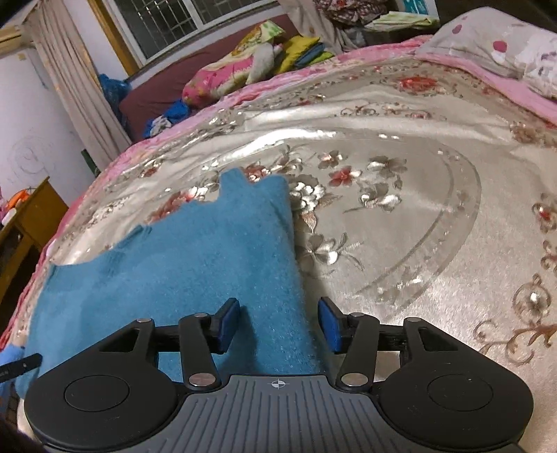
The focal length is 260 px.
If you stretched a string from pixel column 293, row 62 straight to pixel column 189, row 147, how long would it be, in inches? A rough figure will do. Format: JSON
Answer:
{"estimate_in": 44}
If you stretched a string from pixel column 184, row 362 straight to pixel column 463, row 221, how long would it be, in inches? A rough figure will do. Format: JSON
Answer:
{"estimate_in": 9}
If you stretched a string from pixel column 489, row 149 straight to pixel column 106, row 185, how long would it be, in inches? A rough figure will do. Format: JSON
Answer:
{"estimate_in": 44}
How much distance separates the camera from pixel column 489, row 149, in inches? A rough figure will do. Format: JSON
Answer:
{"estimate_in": 9}
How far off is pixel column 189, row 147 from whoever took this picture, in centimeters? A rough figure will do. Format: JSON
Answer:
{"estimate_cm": 57}
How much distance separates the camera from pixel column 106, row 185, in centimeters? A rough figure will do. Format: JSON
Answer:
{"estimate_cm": 82}
